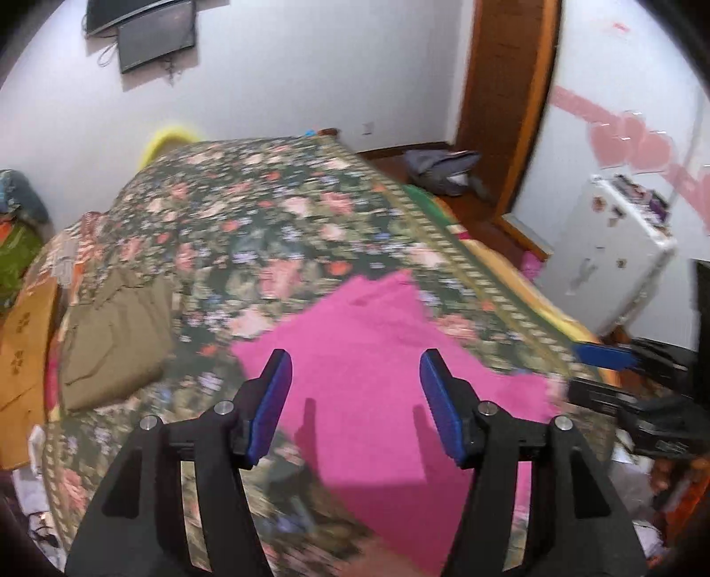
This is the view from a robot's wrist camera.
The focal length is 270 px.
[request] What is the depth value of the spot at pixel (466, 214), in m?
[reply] Estimated at 1.396 m.
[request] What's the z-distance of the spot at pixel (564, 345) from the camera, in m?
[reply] 0.275 m or so.
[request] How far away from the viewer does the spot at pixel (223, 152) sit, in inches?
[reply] About 22.7 in from the camera.
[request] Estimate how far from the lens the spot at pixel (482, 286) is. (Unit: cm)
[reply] Estimated at 36.4 cm.
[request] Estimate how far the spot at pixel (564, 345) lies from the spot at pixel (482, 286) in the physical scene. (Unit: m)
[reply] 0.150 m
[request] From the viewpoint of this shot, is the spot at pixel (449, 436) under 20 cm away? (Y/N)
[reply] Y
